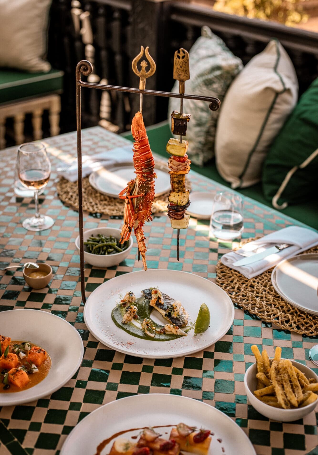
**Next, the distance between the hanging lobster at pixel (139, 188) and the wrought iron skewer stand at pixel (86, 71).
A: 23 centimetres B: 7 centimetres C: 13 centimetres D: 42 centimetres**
A

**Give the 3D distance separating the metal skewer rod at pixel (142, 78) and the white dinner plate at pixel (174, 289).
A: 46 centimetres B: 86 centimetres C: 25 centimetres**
A

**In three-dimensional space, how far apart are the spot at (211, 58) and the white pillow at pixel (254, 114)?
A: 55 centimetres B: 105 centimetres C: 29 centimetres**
C

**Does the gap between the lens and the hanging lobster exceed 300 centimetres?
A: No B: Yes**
A

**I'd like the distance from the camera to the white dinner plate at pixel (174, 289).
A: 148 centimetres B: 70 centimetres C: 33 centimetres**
A

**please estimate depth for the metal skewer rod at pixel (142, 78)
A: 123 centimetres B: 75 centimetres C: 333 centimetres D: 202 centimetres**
A

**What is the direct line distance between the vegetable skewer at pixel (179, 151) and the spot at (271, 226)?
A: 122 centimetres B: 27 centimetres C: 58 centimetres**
C

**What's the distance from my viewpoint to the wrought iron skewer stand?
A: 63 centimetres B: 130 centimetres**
B

